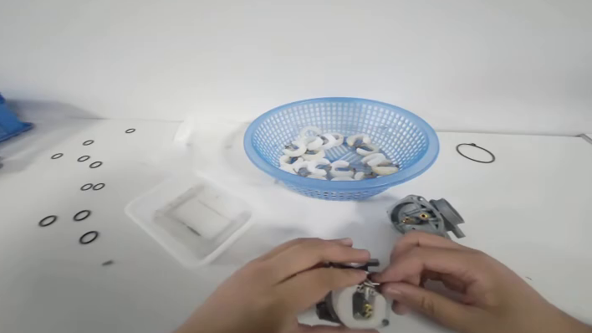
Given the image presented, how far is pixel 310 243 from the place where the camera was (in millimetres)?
262

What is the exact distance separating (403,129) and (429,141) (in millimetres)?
82

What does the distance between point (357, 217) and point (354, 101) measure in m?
0.271

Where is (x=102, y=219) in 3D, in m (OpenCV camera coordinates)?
(-0.299, 0.106, 0.419)

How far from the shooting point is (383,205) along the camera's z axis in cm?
41.0

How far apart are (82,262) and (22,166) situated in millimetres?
398

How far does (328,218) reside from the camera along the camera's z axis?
39.6 centimetres

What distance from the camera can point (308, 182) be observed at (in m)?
0.344

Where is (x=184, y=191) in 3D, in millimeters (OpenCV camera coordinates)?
(-180, 51, 437)

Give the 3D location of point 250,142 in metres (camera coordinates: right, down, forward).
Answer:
(-0.070, -0.049, 0.400)

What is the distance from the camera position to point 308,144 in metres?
0.494

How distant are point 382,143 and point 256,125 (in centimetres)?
23.5

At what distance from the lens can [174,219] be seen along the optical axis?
0.410 m

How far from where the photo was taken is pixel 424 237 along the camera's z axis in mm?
292

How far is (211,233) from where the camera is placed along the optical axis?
1.267ft

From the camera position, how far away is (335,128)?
52.9cm

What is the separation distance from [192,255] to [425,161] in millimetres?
318
